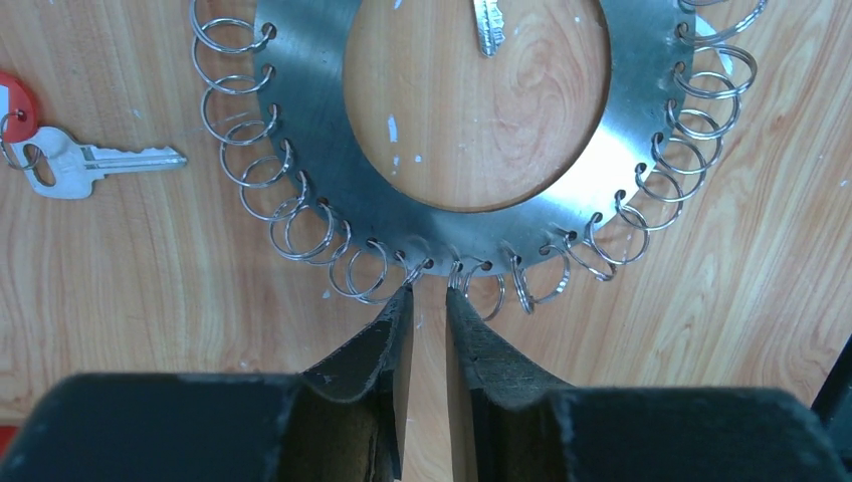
### Robot, how far are your fingertips from the red-tagged key at 25,128? Tell me briefly.
Looks like 14.0 centimeters.

### Looking at the image, does the silver key blade at 492,37 sit to the right of the end effector? Reply YES or NO.
YES.

### How far is the silver key blade at 492,37 beyond where the jaws currently end, along the gripper axis? Tell me briefly.
Approx. 5.5 centimeters.

